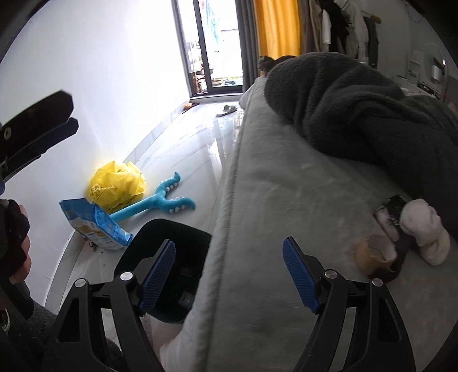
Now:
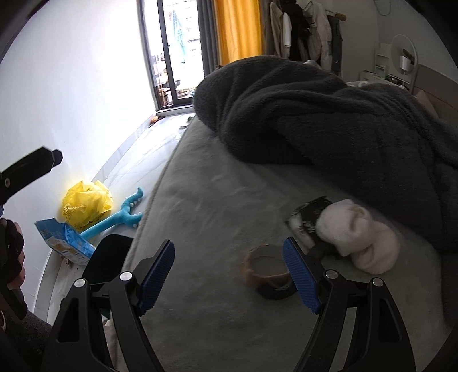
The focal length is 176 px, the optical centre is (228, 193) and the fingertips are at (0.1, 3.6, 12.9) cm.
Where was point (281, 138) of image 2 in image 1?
[362, 135]
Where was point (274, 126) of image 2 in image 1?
[360, 124]
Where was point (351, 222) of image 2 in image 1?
[430, 217]
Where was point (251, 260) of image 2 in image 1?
[366, 248]
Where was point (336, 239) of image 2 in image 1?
[420, 231]
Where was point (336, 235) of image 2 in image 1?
[420, 227]
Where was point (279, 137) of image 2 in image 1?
[360, 134]
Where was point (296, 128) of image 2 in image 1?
[381, 129]
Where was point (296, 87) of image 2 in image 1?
[376, 91]
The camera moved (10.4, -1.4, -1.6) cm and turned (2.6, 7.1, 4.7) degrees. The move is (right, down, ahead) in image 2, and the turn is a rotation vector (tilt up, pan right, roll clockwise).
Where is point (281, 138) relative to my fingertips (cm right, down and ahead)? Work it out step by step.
In image 1: (362, 135)
Lens distortion: too large to triangulate
Depth ≈ 27.1 cm
Right of the camera ≈ 8.8 cm
Down from the camera ≈ -9.0 cm
Offset = (right, down, depth) - fingertips = (8.8, -9.0, 27.1) - (0.1, 3.6, 12.9) = (8.7, -12.6, 14.2) cm
Between the fingers? no
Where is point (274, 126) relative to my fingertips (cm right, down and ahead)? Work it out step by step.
In image 1: (360, 124)
Lens distortion: too large to triangulate
Depth ≈ 24.2 cm
Right of the camera ≈ 6.8 cm
Down from the camera ≈ -9.8 cm
Offset = (right, down, depth) - fingertips = (6.8, -9.8, 24.2) - (0.1, 3.6, 12.9) = (6.7, -13.4, 11.3) cm
Between the fingers? no
